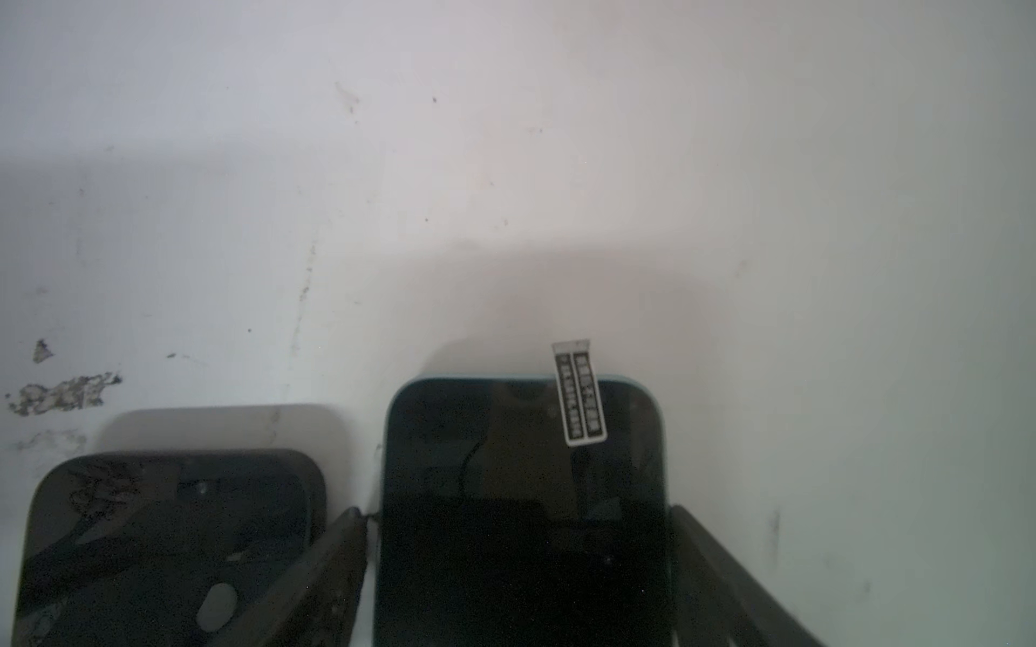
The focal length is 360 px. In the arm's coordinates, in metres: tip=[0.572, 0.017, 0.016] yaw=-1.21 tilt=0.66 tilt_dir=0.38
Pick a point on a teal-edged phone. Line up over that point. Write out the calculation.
Teal-edged phone: at (505, 559)
Going straight down, the gripper lands at: (512, 525)
Error right in the picture ≈ -0.002 m
Error up in the picture ≈ -0.005 m
Picture right, in the arm's axes = (cos(yaw), sin(yaw)) = (cos(-1.21), sin(-1.21)) = (0.353, -0.936)
Picture up, in the arm's axes = (-sin(yaw), cos(yaw)) = (0.936, 0.353)
Move = error right × picture right + error up × picture up = -0.002 × (0.353, -0.936) + (-0.005) × (0.936, 0.353) = (-0.005, 0.000) m
New position = tip + move = (0.572, 0.017) + (-0.005, 0.000) = (0.567, 0.017) m
Distance to move = √((-0.005)² + 0.000²) = 0.005 m
Lined up to begin with (within 0.02 m)? 0.005 < 0.02, so yes
